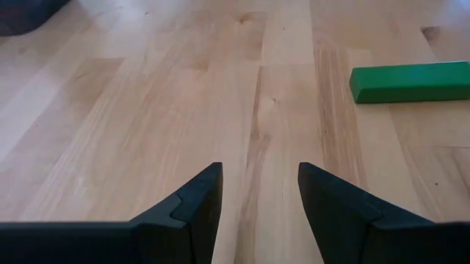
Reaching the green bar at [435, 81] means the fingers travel 12 centimeters right, 4 centimeters up and 6 centimeters forward.
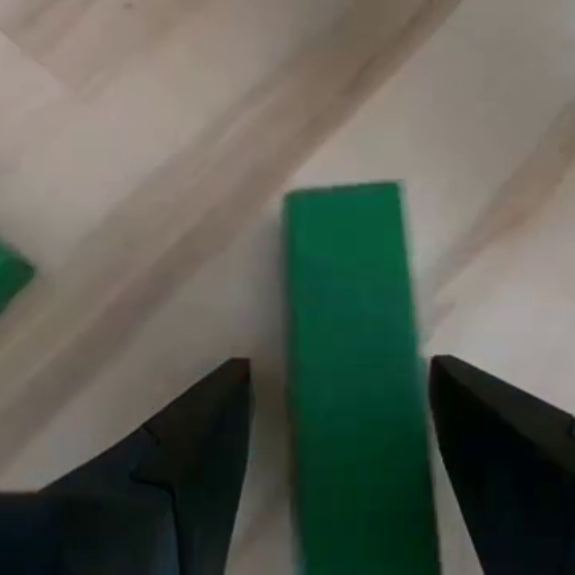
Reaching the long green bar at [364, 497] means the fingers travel 0 centimeters right, 1 centimeter down and 3 centimeters back.
